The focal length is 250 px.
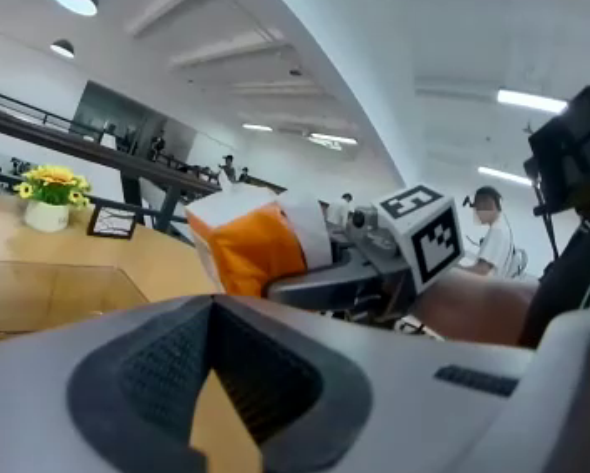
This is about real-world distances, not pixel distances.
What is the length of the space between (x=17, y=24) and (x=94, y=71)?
1943 millimetres

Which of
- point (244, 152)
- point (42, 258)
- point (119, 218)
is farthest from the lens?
point (244, 152)

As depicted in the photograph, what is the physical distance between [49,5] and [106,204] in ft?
18.84

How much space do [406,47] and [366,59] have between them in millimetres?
1418

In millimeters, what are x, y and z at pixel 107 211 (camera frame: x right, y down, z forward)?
(-495, -47, 554)

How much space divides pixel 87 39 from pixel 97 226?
18.695 ft

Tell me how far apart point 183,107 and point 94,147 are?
17.941 feet

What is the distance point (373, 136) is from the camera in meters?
2.81

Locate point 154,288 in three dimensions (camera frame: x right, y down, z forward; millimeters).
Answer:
(-306, 132, 520)

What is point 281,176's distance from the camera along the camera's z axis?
613.8 cm

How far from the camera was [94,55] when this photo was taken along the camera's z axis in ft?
10.41

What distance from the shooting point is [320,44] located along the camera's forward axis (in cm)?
141.4

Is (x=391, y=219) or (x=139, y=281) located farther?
(x=139, y=281)

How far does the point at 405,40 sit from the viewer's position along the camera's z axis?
2.75 m

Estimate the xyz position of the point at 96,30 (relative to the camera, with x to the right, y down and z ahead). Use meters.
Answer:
(-3.777, -4.111, 2.870)

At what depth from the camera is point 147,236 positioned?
2.471 feet

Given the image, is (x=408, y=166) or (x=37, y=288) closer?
(x=37, y=288)

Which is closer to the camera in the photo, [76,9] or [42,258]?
[42,258]

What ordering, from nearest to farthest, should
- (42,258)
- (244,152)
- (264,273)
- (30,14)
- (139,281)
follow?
(264,273) → (42,258) → (139,281) → (30,14) → (244,152)

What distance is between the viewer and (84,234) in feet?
1.70

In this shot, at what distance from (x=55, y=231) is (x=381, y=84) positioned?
3.06 m

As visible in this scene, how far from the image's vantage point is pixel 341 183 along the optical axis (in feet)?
19.88

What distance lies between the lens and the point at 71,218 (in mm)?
544
